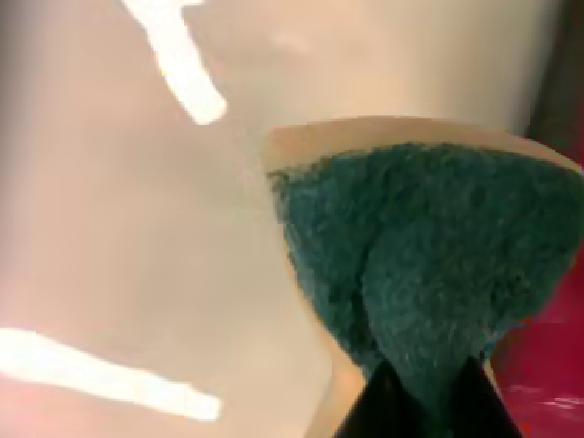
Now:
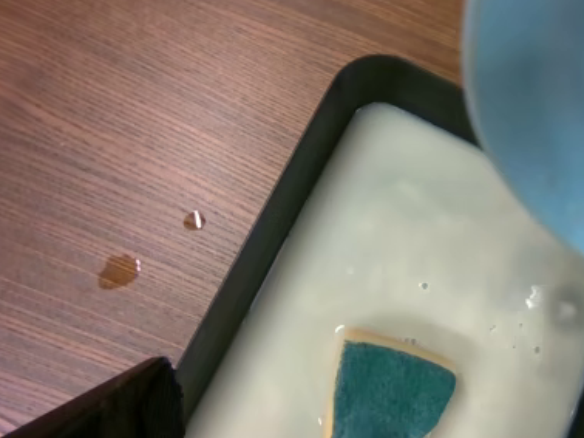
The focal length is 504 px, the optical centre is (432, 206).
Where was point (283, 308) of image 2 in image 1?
[20, 123]
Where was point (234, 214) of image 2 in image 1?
out of view
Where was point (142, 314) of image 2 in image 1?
out of view
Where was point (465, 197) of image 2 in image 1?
out of view
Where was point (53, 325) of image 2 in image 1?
out of view
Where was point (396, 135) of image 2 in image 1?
out of view
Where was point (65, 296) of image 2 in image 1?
out of view
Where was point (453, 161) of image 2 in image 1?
out of view
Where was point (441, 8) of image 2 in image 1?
out of view
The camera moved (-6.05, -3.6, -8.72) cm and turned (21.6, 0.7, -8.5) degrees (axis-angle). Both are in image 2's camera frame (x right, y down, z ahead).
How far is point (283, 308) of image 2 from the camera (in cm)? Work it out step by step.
In image 1: (20, 123)
Lens distortion: too large to triangulate
Estimated depth ≈ 24.8 cm
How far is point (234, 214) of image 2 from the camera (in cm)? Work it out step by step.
In image 1: out of view, so can't triangulate
Estimated depth ≈ 25.6 cm
